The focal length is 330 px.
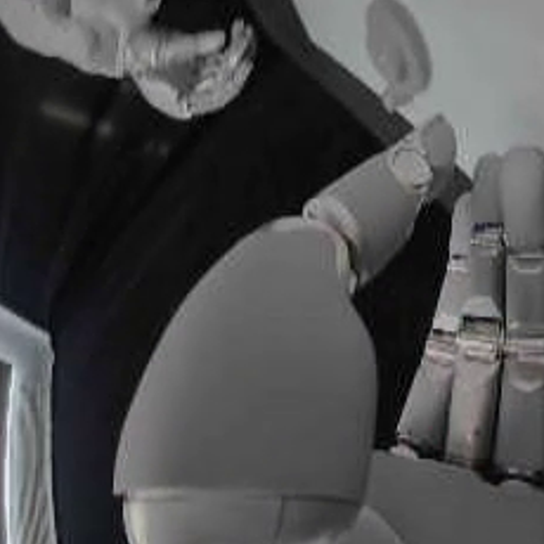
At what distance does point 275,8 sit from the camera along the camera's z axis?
43.5cm

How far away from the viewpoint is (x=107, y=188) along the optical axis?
1.389 m

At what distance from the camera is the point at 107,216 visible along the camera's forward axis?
1.466 metres

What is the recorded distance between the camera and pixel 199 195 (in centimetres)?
121.8

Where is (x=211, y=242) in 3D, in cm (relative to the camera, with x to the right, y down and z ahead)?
(-20.2, -7.7, 107.3)

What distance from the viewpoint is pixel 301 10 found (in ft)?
1.119

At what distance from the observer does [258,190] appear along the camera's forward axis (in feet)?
3.304

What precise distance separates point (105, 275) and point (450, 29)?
1.621 metres

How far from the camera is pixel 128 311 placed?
1.279 meters

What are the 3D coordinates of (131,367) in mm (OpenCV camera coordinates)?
(-535, 274, 1150)

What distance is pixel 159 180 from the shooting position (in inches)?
56.68

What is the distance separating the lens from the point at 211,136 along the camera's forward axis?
52.24 inches

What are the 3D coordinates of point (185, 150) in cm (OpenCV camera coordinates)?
(-39.7, -41.9, 138.7)

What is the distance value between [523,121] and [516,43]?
1.54 inches

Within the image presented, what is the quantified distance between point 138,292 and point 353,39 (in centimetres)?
119.9

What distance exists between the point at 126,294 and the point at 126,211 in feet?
1.081
